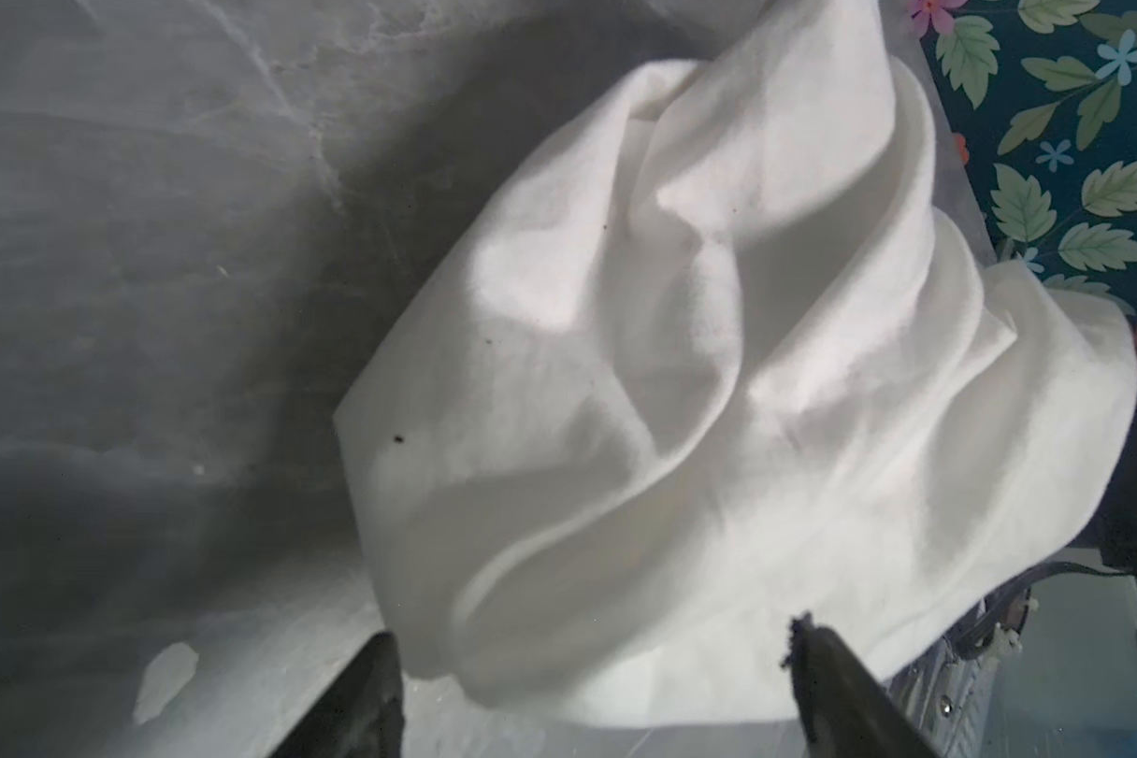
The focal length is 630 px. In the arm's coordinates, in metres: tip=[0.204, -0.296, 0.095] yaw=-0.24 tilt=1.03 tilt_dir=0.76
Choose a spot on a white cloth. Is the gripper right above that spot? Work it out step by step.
White cloth: pixel (798, 451)
Where the gripper would land: (375, 622)
Gap right in the image ≈ 0.047 m
Gap up in the image ≈ 0.033 m
Image right, in the arm's axes = (cos(yaw), sin(yaw)) = (cos(-0.24), sin(-0.24)) = (0.971, -0.238)
Image up, in the arm's axes = (-sin(yaw), cos(yaw)) = (0.238, 0.971)
Move = gap right × image right + gap up × image up = 0.047 × (0.971, -0.238) + 0.033 × (0.238, 0.971) = (0.053, 0.021) m
New position = tip + move = (0.204, -0.296) + (0.053, 0.021) = (0.257, -0.275) m
Distance to move = √(0.053² + 0.021²) = 0.057 m
Lined up (within 0.02 m)? 0.057 ≥ 0.02, so no
